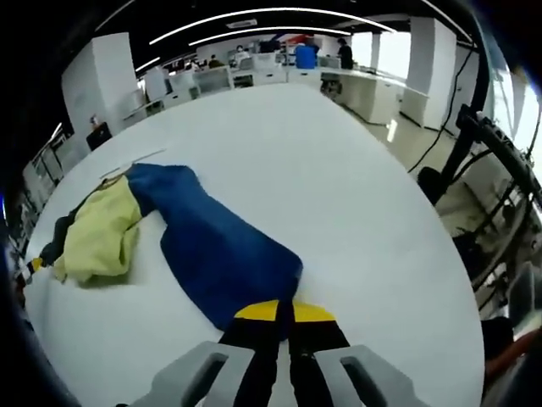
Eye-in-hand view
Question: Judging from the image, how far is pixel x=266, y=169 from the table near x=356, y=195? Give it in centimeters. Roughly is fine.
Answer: 12 cm.

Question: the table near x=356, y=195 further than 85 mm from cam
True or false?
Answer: True.

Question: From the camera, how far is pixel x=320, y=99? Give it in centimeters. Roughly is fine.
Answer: 46 cm.

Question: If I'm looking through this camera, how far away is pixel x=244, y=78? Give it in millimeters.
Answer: 1670 mm.

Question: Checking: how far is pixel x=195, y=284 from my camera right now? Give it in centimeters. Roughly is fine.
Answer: 13 cm.

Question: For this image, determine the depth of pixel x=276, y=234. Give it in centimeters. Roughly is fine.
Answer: 16 cm.

